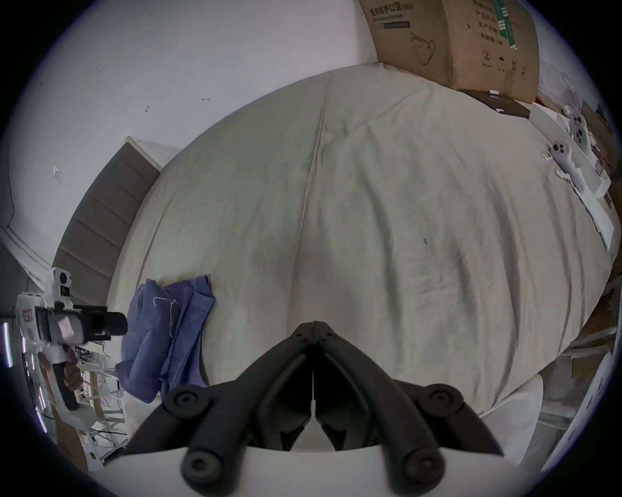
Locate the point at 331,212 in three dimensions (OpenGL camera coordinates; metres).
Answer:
(0.024, 0.042, -0.209)

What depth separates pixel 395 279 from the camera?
0.152 metres

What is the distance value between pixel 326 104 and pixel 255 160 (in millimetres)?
241

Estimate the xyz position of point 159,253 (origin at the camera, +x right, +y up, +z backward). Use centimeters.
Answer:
(-35.2, -1.2, -33.6)

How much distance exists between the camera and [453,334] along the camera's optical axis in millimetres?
111

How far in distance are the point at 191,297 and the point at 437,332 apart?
0.292 meters

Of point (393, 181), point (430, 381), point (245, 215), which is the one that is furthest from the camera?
point (245, 215)

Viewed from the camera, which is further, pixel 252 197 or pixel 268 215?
pixel 252 197

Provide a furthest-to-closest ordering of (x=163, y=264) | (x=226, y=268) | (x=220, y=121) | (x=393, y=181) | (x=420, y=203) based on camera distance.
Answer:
1. (x=220, y=121)
2. (x=163, y=264)
3. (x=226, y=268)
4. (x=393, y=181)
5. (x=420, y=203)

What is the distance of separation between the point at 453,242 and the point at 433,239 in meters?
0.022

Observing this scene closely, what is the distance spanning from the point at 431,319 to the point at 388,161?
19.8 cm

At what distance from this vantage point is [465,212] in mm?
150

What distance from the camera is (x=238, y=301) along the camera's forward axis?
7.85 inches

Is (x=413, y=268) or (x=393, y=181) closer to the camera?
(x=413, y=268)

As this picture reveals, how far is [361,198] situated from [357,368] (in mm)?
182

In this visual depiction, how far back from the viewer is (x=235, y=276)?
0.218 m

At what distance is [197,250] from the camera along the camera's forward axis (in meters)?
0.275

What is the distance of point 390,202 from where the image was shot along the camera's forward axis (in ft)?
0.616

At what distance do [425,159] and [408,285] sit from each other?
0.571ft

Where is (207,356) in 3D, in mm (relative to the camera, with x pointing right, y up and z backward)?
(-128, -134, -180)

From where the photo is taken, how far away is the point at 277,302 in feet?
0.600

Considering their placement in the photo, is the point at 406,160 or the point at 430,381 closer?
the point at 430,381

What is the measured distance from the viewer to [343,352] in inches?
2.73
